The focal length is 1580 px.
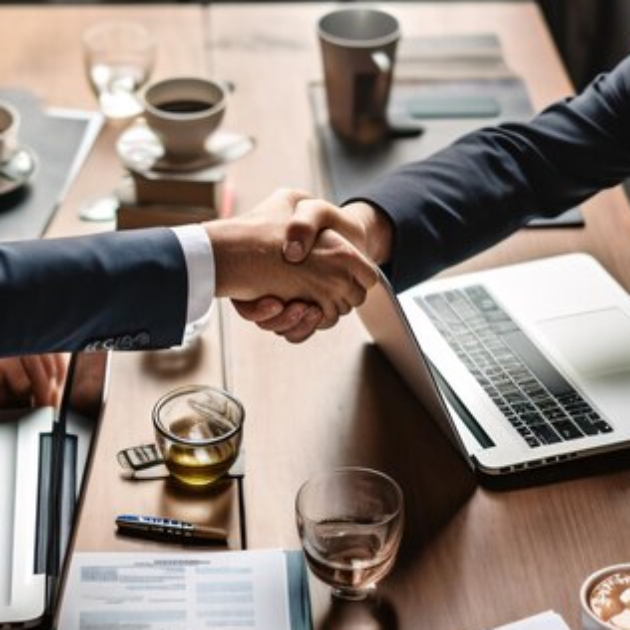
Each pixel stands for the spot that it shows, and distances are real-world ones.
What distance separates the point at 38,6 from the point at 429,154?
0.86 m

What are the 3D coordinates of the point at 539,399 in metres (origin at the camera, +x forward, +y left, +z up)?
(1.71, -0.24, -0.09)

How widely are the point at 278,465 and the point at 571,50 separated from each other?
7.03 feet

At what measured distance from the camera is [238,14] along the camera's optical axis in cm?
265

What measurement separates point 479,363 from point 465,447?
16 cm

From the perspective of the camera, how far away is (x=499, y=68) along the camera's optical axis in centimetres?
244

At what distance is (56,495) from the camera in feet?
4.61

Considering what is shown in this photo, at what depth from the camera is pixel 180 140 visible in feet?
6.81

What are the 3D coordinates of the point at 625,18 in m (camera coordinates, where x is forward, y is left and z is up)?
(3.19, -0.61, 0.59)

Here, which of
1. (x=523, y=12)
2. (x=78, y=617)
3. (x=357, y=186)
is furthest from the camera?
(x=523, y=12)

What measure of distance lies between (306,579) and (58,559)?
0.23 meters

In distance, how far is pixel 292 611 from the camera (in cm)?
146

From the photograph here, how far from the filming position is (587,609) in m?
1.37

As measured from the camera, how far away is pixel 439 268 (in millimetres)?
1912

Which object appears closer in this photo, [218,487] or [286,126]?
[218,487]

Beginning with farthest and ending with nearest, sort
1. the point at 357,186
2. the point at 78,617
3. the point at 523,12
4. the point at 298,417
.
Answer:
the point at 523,12, the point at 357,186, the point at 298,417, the point at 78,617

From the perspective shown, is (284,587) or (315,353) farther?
(315,353)

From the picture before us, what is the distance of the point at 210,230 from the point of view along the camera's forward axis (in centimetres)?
177

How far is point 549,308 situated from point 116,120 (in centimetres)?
74

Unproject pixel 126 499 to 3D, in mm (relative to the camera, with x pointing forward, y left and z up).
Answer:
(1586, 190, -186)

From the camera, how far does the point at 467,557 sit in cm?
153

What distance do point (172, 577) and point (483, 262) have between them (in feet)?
2.26

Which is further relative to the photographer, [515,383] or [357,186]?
[357,186]
